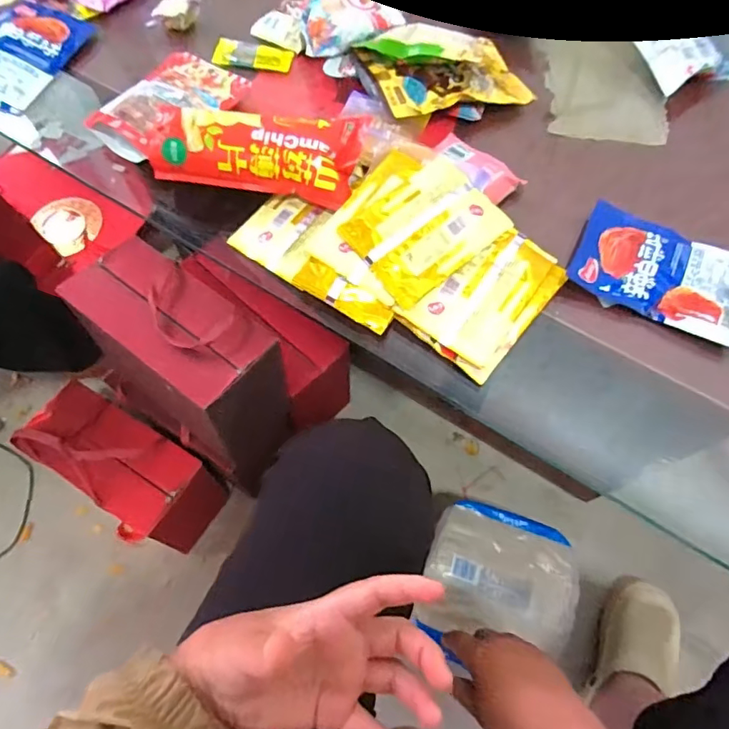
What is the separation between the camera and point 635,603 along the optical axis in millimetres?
766

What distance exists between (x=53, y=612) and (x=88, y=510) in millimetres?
158

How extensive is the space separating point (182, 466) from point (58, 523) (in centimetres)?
30.7

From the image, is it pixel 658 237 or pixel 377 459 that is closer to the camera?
pixel 377 459

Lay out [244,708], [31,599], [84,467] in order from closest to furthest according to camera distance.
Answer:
1. [244,708]
2. [84,467]
3. [31,599]

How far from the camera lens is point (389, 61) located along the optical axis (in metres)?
0.603

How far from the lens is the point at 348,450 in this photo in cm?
44.4

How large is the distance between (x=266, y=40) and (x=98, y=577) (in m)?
0.853

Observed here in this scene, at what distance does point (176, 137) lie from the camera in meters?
0.513

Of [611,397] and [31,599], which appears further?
[31,599]

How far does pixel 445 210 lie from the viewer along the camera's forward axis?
1.652 ft

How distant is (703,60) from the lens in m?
0.600

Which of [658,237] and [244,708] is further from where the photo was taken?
[658,237]

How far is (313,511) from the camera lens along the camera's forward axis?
426mm

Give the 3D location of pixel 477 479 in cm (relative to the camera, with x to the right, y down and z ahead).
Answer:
(20.1, 20.6, 91.2)

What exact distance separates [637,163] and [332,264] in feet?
2.700

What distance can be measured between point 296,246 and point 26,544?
729mm

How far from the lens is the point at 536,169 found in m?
1.130

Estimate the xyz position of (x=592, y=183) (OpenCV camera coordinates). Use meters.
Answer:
(0.482, -0.384, 1.083)

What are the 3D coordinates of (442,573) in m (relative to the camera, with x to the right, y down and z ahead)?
(0.107, 0.287, 0.702)

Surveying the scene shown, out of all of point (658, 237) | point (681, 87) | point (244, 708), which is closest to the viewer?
point (244, 708)

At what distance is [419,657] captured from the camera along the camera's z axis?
0.321 metres

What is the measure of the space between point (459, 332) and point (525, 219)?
0.823 m
